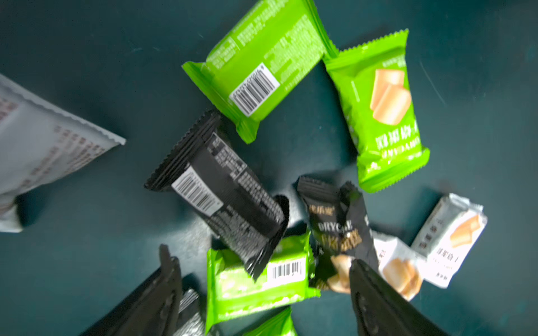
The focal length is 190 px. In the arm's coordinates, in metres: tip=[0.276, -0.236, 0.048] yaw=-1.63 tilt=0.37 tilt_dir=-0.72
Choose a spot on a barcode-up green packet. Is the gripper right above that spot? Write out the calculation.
Barcode-up green packet: pixel (262, 279)
Where the gripper would land: (261, 254)
Offset right in the picture ~ 0.002 m
Offset up in the picture ~ -0.023 m
Picture right, in the arm's axes = (cos(yaw), sin(yaw)) = (cos(-1.63), sin(-1.63)) = (-0.059, -0.998)
Picture up, in the arm's axes = (-sin(yaw), cos(yaw)) = (0.998, -0.059)
Move = offset right * picture right + offset up * picture up = 0.002 * (-0.059, -0.998) + (-0.023) * (0.998, -0.059) = (-0.023, -0.001) m
Target = tip + move = (0.276, -0.236) + (-0.023, -0.001) = (0.253, -0.237) m
Length of the move = sqrt((-0.023)**2 + (-0.001)**2) = 0.023 m
Lined up (within 0.02 m)? 0.023 >= 0.02, so no
